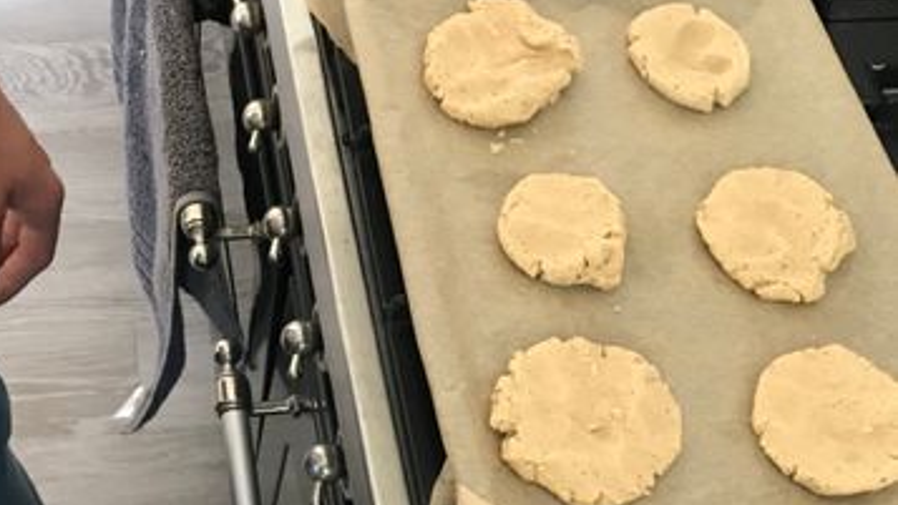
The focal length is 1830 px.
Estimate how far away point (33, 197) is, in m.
1.129
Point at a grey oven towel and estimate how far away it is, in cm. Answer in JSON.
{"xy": [162, 61], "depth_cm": 107.9}
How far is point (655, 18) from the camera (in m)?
1.002
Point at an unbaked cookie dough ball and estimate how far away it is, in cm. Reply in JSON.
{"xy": [587, 423], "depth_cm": 87.4}
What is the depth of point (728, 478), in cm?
89.0
